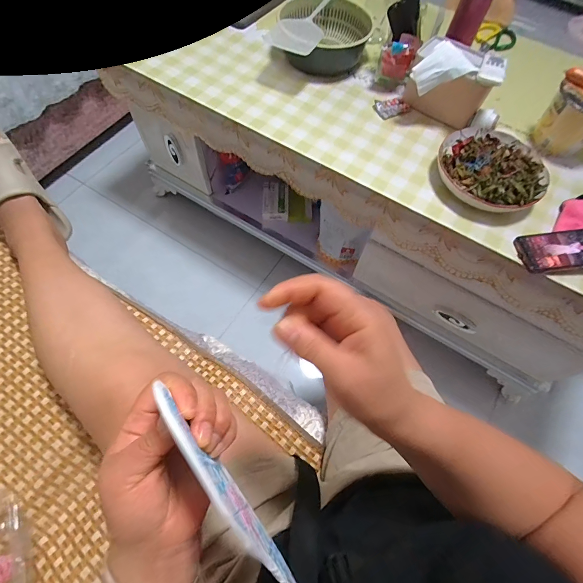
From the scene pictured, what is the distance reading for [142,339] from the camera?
1.481 feet

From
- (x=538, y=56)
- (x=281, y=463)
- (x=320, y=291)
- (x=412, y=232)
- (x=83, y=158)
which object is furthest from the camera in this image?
(x=83, y=158)

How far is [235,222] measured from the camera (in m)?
1.11

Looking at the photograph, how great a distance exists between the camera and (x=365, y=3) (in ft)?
2.65

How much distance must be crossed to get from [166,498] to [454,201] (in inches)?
25.76

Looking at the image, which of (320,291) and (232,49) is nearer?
(320,291)

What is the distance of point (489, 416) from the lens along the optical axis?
1.05m

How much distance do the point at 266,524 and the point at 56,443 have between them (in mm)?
342

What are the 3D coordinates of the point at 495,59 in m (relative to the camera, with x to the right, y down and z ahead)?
(0.420, -0.478, 0.663)

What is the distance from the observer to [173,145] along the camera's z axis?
932mm

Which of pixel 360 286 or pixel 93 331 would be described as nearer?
pixel 93 331

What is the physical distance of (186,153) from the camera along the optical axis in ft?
3.11

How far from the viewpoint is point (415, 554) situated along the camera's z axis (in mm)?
262

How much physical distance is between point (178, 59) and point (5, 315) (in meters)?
0.69

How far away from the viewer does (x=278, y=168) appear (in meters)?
0.74

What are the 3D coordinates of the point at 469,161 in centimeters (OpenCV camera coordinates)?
(36.1, -26.2, 65.2)

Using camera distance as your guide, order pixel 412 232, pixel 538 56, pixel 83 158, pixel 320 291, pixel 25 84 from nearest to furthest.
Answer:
1. pixel 320 291
2. pixel 412 232
3. pixel 538 56
4. pixel 25 84
5. pixel 83 158

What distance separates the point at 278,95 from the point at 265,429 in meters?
0.71

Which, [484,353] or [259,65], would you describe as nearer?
[259,65]

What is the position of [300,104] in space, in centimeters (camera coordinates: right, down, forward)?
(2.1, -42.9, 74.3)

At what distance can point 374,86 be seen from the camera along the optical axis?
31.51 inches

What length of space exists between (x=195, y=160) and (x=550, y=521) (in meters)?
1.02

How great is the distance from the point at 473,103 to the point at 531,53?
1.114 feet
